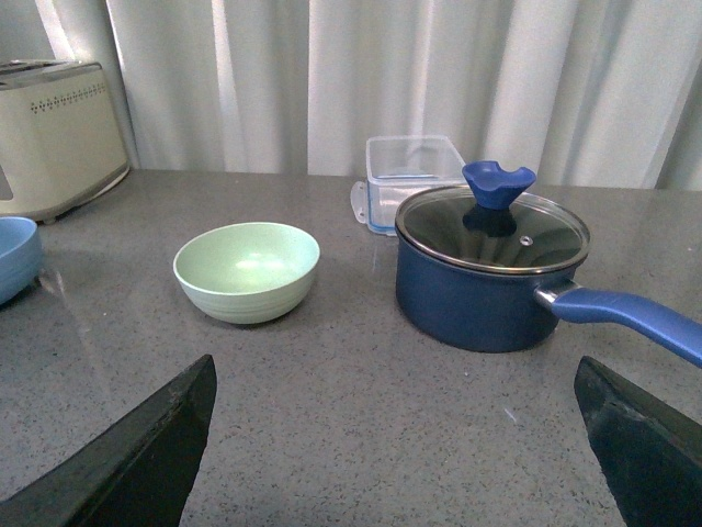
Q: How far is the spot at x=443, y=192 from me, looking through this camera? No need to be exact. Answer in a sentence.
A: Along the camera's viewing axis, the spot at x=443, y=192 is 46 centimetres out.
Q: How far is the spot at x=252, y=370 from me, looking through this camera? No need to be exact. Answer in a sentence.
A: Along the camera's viewing axis, the spot at x=252, y=370 is 36 centimetres out.
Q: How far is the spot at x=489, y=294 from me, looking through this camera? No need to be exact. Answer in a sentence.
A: Along the camera's viewing axis, the spot at x=489, y=294 is 34 centimetres out.
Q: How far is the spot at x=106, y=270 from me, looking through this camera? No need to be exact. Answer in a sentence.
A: Along the camera's viewing axis, the spot at x=106, y=270 is 50 centimetres out.
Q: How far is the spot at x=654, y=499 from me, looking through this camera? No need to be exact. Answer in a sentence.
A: Along the camera's viewing axis, the spot at x=654, y=499 is 8 centimetres out.
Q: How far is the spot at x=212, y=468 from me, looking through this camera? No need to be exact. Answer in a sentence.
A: Along the camera's viewing axis, the spot at x=212, y=468 is 29 centimetres out.
